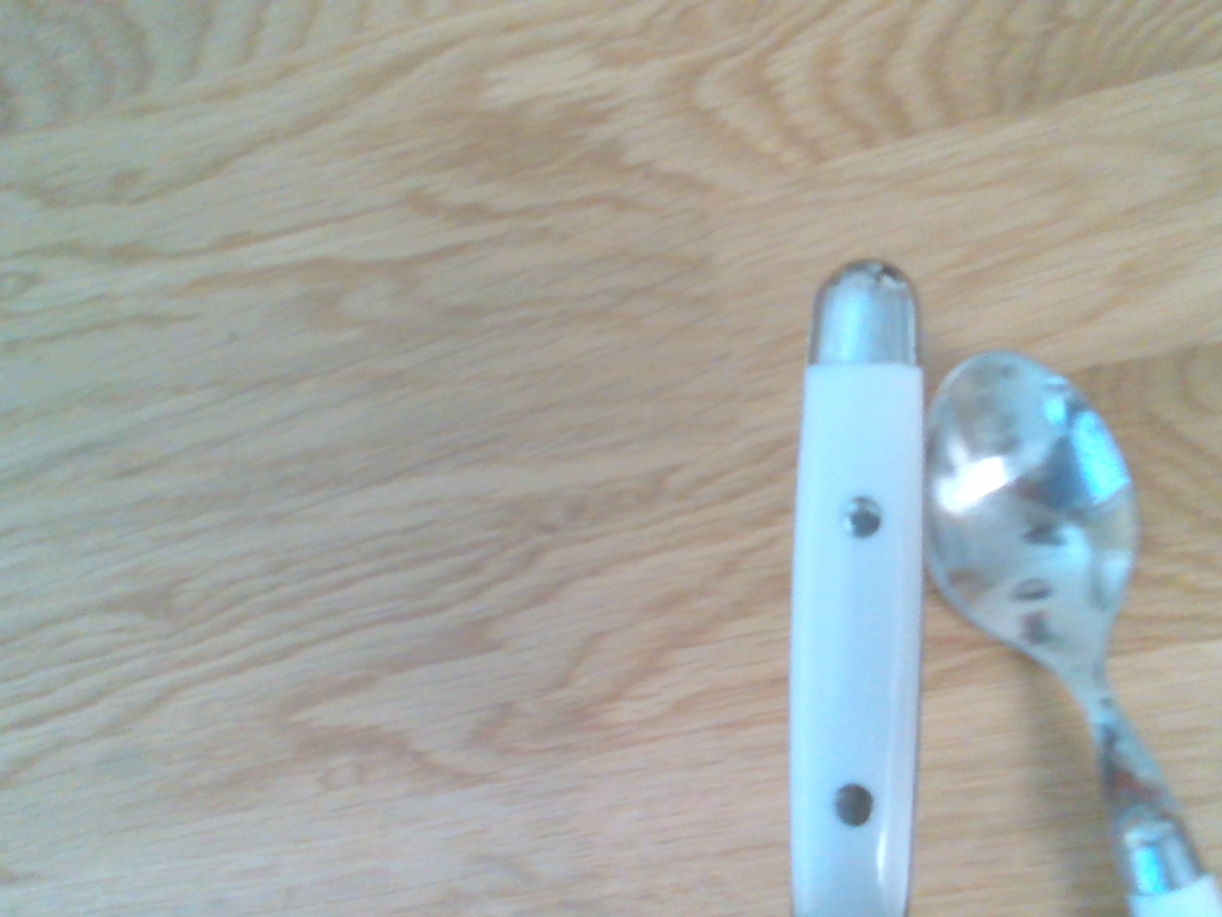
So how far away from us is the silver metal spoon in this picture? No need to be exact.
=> Approximately 190 millimeters.
